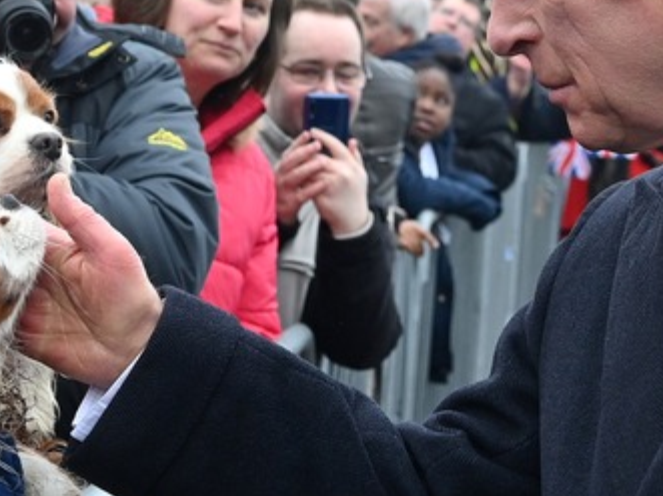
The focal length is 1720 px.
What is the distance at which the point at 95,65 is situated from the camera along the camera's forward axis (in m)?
3.97

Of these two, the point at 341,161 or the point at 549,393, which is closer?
the point at 549,393

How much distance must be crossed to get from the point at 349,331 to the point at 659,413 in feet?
9.43

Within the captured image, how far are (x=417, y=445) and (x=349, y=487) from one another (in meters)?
0.17

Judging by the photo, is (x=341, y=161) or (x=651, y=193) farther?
(x=341, y=161)

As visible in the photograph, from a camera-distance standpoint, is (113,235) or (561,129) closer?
(113,235)

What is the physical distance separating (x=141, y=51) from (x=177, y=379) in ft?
5.23

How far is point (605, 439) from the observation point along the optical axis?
251 centimetres

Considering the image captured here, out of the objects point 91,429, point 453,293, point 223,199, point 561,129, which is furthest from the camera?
point 561,129

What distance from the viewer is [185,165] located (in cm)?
383

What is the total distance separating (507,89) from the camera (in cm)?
1156

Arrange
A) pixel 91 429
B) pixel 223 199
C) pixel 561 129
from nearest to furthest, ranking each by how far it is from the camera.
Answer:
1. pixel 91 429
2. pixel 223 199
3. pixel 561 129

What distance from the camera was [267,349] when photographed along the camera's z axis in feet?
9.08

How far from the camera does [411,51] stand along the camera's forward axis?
353 inches

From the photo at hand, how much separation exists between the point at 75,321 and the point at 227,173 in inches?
81.3

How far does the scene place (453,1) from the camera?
1182cm

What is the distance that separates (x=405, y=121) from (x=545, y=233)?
18.3ft

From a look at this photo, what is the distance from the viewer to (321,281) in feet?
17.3

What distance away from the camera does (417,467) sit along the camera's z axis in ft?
9.37

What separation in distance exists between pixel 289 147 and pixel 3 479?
10.6 ft

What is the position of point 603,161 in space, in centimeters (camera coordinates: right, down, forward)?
(188, -61, 1216)

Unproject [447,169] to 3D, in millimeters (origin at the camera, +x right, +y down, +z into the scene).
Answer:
(578, -396, 8692)

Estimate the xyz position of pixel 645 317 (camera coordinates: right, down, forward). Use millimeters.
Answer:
(451, 99, 2536)
